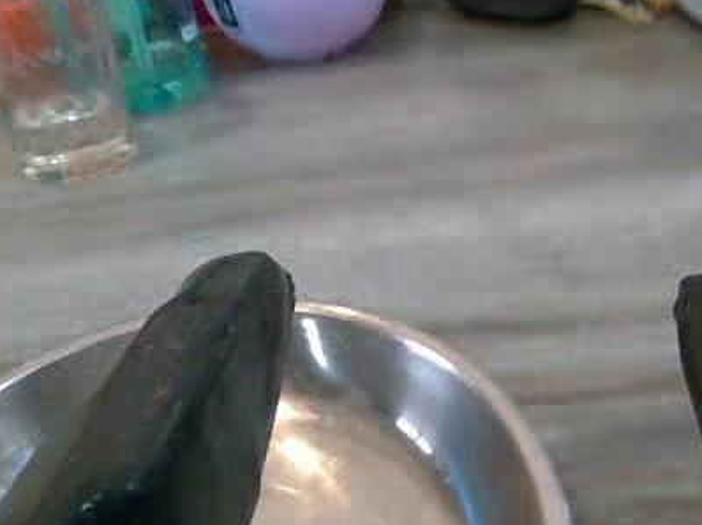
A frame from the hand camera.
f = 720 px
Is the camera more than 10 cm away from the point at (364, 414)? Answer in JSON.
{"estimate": true}
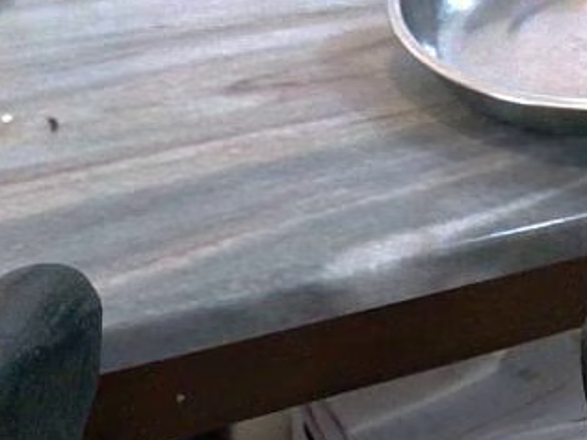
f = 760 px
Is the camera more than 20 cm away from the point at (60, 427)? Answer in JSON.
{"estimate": false}
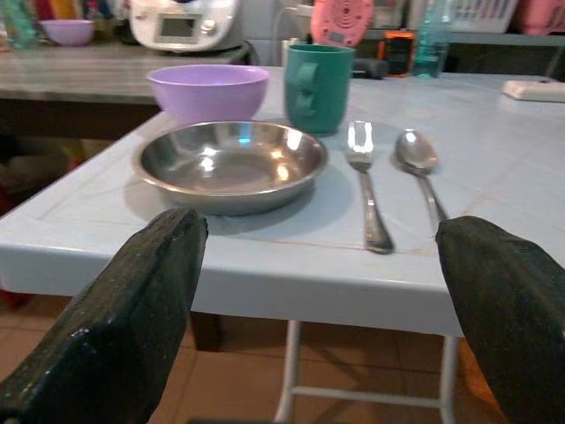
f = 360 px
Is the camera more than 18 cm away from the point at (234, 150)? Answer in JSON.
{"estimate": true}
